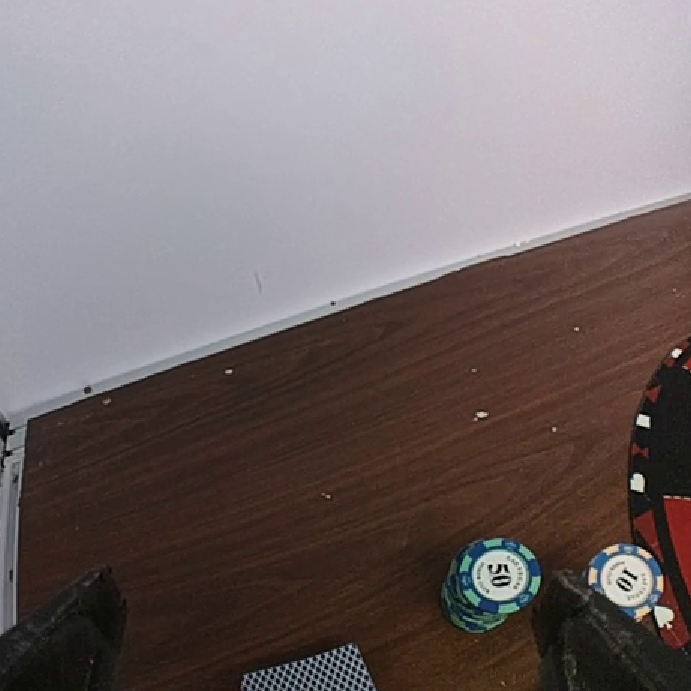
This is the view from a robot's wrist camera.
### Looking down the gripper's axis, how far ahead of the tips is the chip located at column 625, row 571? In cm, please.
7.3cm

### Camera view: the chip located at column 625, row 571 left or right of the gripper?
Right

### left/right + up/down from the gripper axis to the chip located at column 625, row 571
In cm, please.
Right by 14.2cm / down by 9.3cm

